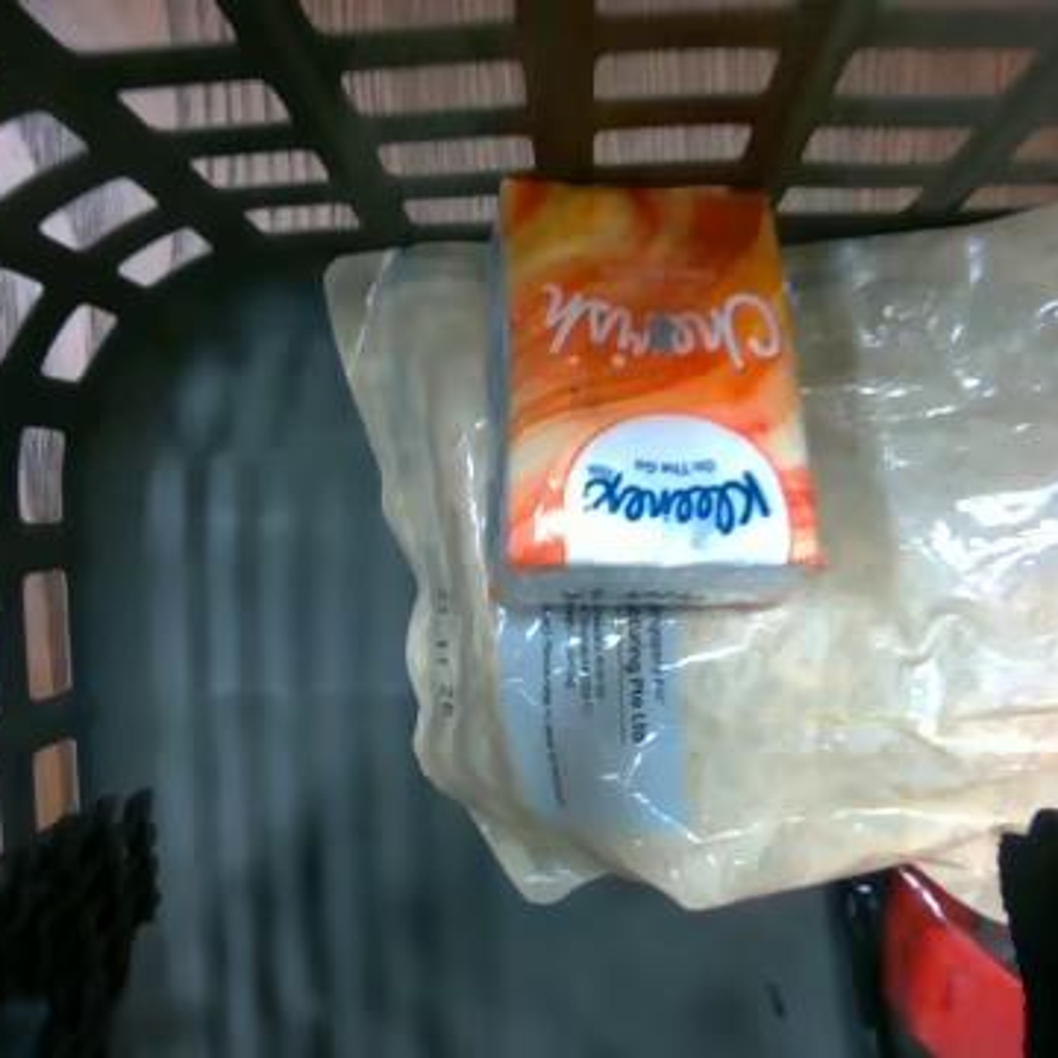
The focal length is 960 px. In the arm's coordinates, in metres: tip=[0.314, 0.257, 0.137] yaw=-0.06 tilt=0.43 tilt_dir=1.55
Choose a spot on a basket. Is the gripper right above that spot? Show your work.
Basket: pixel (24, 592)
Going straight down, the gripper lands at: (573, 708)
Gap right in the picture: about -0.107 m
Gap up in the picture: about 0.019 m
Picture right, in the arm's axes = (cos(yaw), sin(yaw)) = (cos(-0.06), sin(-0.06)) = (0.998, -0.060)
Picture up, in the arm's axes = (-sin(yaw), cos(yaw)) = (0.060, 0.998)
Move = gap right * picture right + gap up * picture up = -0.107 * (0.998, -0.060) + 0.019 * (0.060, 0.998) = (-0.106, 0.025) m
New position = tip + move = (0.314, 0.257) + (-0.106, 0.025) = (0.208, 0.282) m
Length of the move = sqrt((-0.106)^2 + 0.025^2) = 0.109 m
Lined up (within 0.02 m)? 0.109 >= 0.02, so no
